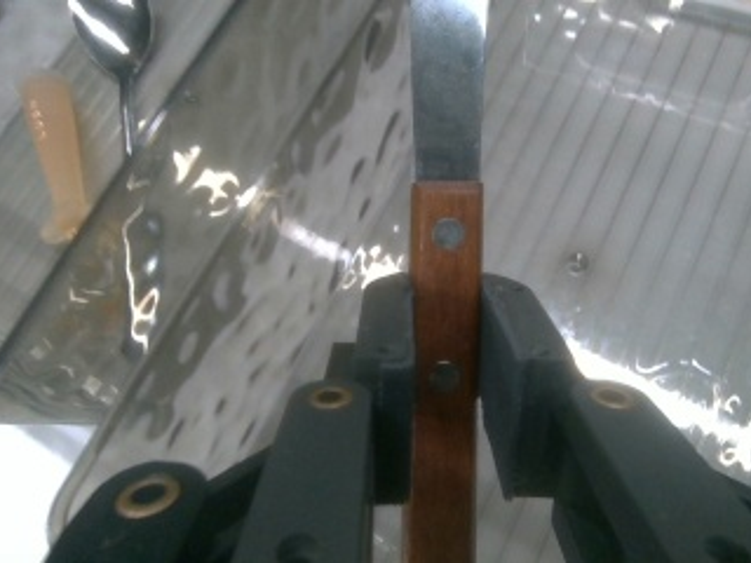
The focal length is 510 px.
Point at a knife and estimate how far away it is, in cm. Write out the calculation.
Location: (449, 446)
Endpoints: (412, 280), (480, 281)
Apparent span = √((480 - 412)² + (281 - 280)²) = 68 px
True span ≈ 1.1 cm
Distance = focal length × true span / apparent span = 510 × 1.1 / 68 = 8.2 cm
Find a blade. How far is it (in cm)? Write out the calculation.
Location: (444, 148)
Endpoints: (414, 90), (482, 90)
Apparent span = 482 - 414 = 68 px
True span ≈ 1.1 cm
Distance = focal length × true span / apparent span = 510 × 1.1 / 68 = 8.2 cm
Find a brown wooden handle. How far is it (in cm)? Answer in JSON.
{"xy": [444, 252], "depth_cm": 8.4}
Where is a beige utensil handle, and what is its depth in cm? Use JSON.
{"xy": [48, 102], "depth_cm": 22.3}
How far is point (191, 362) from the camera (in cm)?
12.5
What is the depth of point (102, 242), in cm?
13.0
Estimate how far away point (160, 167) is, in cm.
13.8
